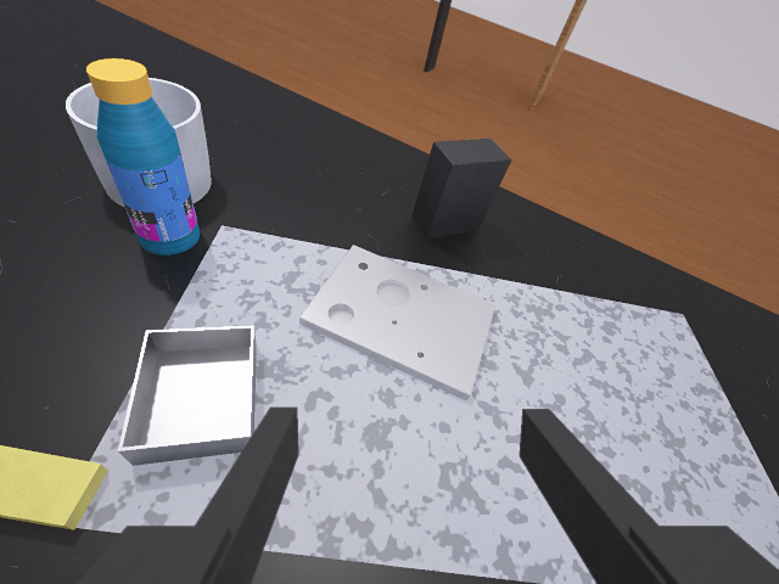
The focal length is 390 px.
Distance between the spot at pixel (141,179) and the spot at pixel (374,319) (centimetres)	18 centimetres
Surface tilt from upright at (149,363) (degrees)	1°
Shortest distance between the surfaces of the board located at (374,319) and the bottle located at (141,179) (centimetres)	11 centimetres
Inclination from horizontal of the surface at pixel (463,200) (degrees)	90°
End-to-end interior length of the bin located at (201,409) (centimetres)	7 centimetres
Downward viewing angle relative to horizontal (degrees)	49°
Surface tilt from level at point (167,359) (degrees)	0°
